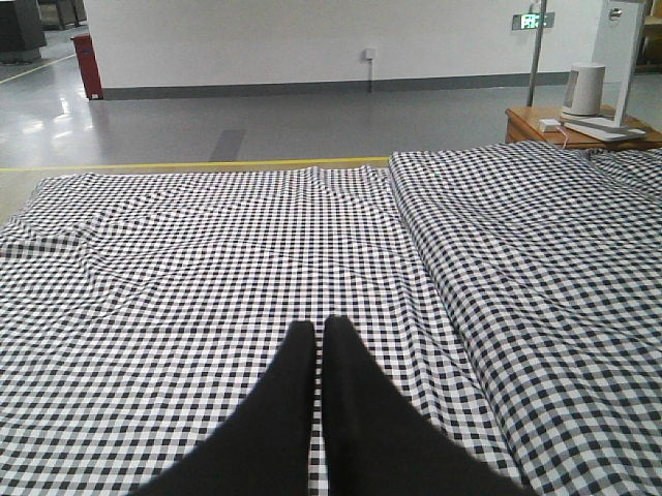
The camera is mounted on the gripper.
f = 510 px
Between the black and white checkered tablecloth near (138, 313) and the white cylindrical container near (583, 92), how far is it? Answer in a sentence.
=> The vector from the white cylindrical container near (583, 92) to the black and white checkered tablecloth near (138, 313) has a length of 169.7 cm.
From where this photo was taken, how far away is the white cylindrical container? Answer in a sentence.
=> The camera sees the white cylindrical container at a depth of 184.0 cm.
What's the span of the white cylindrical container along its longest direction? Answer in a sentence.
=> The estimate for the length of the white cylindrical container is 18.5 cm.
